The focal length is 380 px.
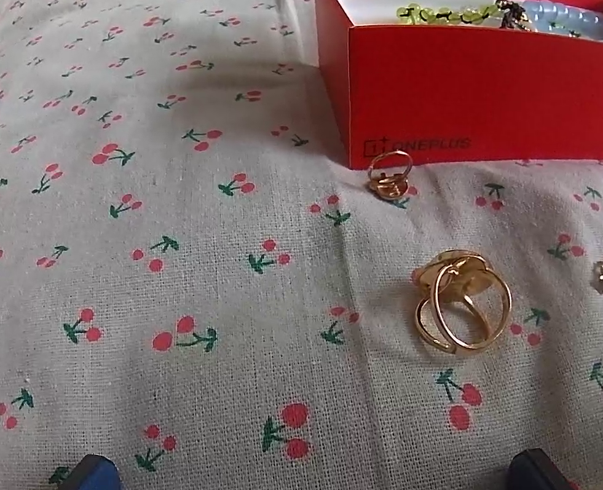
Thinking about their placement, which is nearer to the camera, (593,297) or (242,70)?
(593,297)

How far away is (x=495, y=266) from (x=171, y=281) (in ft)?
0.33

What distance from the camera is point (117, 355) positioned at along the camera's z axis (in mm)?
119

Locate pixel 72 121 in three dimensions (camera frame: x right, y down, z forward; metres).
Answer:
(-0.111, -0.064, 0.197)

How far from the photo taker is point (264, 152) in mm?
168

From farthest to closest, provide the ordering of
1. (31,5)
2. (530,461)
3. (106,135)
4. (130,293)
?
(31,5), (106,135), (130,293), (530,461)

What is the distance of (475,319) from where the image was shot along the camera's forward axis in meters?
0.12

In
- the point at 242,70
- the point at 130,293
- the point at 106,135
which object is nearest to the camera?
the point at 130,293

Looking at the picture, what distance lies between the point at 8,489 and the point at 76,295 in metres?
0.06

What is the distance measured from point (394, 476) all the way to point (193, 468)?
0.05m

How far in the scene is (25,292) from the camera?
0.13 metres

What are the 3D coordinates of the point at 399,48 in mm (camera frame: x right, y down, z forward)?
(31, -64, 136)

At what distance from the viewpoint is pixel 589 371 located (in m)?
0.11

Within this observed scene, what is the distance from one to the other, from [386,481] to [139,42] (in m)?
0.27

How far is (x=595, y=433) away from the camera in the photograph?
0.10m

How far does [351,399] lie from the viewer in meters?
0.11

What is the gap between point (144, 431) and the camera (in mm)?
104

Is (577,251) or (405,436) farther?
(577,251)

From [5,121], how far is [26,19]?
200 mm

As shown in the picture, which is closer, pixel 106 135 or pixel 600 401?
pixel 600 401

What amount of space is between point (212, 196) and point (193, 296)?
0.04 meters

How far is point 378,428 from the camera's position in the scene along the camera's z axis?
3.99 inches

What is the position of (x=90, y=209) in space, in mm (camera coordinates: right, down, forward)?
(-77, -15, 155)
